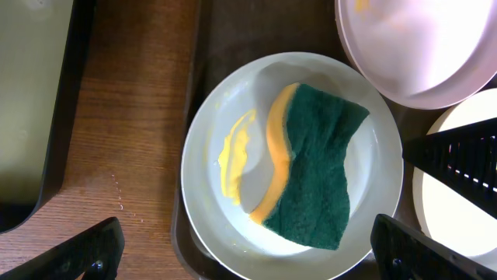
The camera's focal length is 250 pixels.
Prompt: distance from fingertips to the green-and-yellow sponge @ 315,162 in metres? Roughly is fine. Leave out the unit.
Response: 0.10

